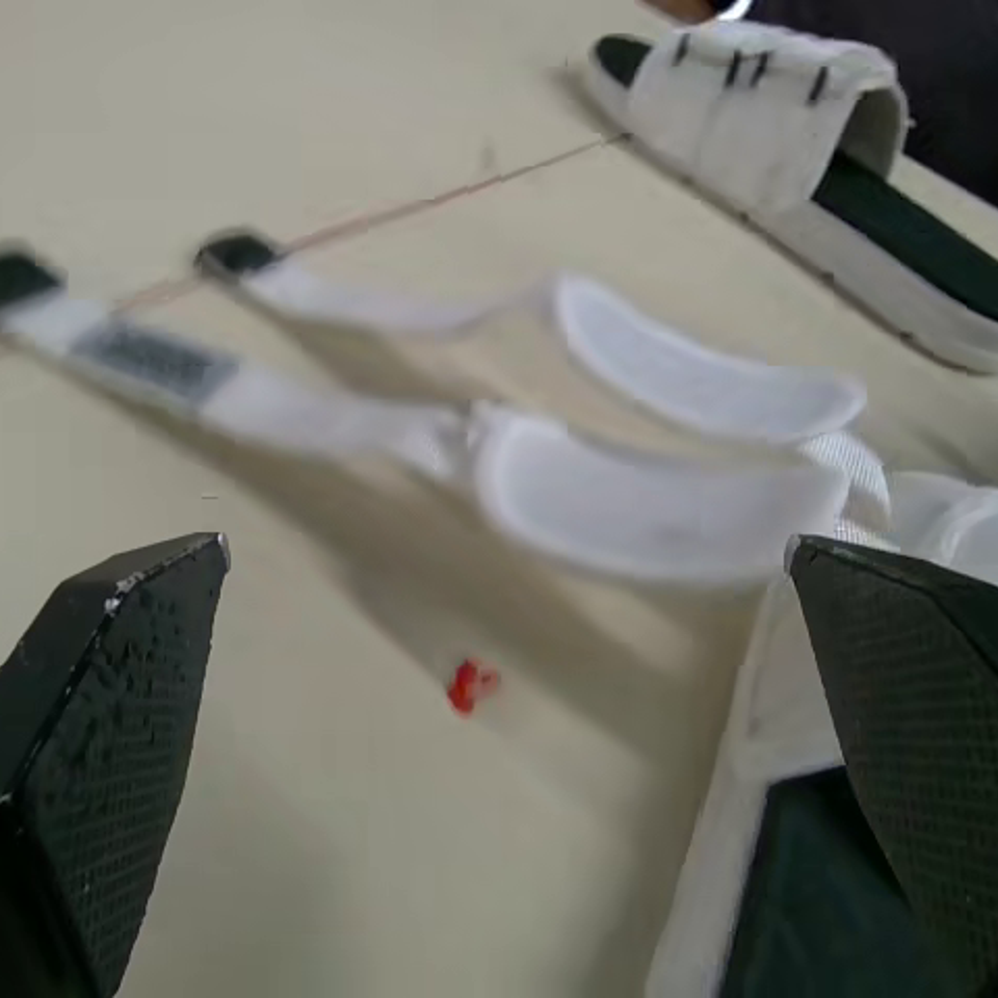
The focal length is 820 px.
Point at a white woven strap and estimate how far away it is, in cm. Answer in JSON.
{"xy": [747, 104], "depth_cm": 37.4}
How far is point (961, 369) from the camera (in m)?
0.368
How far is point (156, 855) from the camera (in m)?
0.077
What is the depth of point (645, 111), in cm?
40.1
